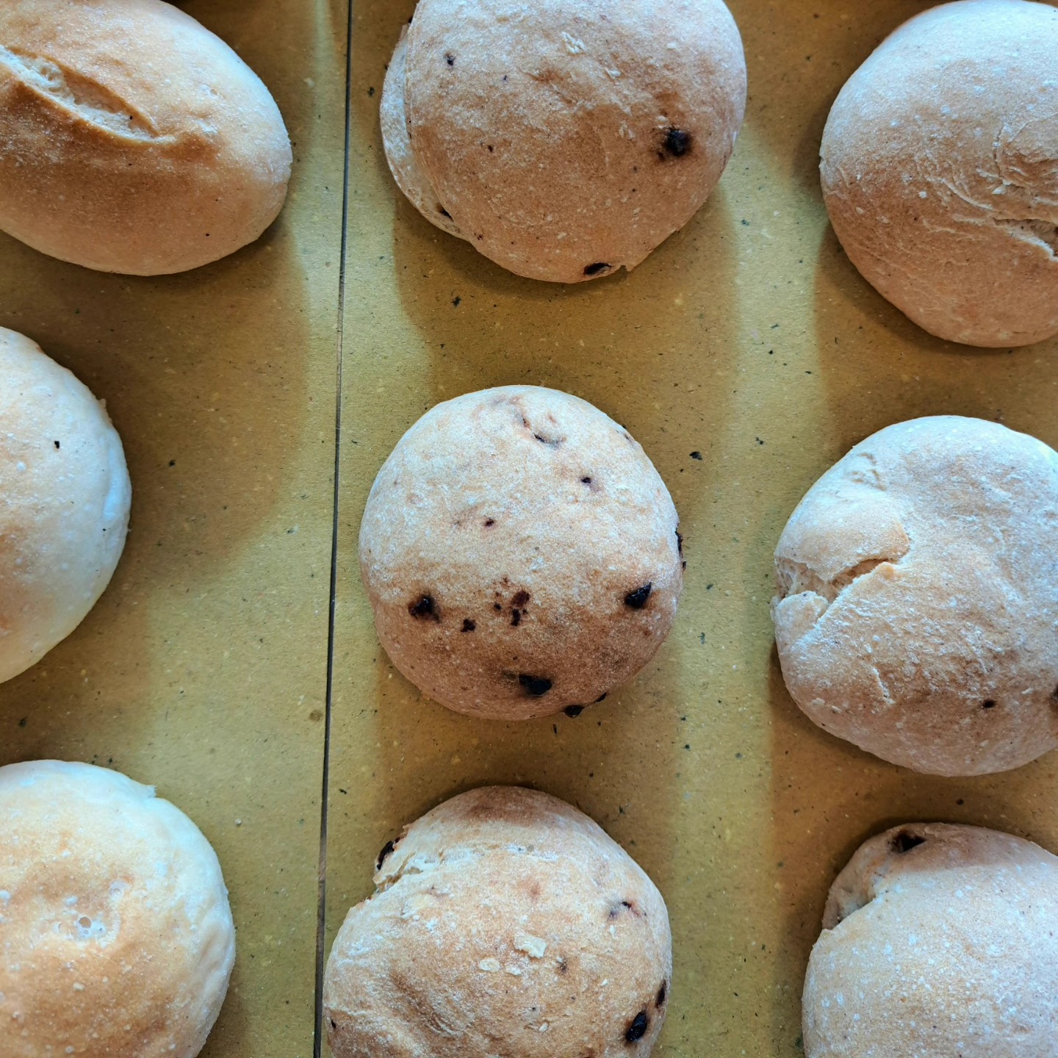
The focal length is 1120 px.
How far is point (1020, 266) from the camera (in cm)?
30.2
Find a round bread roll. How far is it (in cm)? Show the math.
Position in the image: (519, 555)
Opposite edges: (493, 389), (544, 713)
Apparent span = √((544 − 493)² + (713 − 389)²) = 328 px
Physical span ≈ 8.4 cm
Distance from the camera = focal length × physical span / apparent span = 1120 × 8.4 / 328 = 28.7 cm
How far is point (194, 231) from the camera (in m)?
0.31
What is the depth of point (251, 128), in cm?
31.0
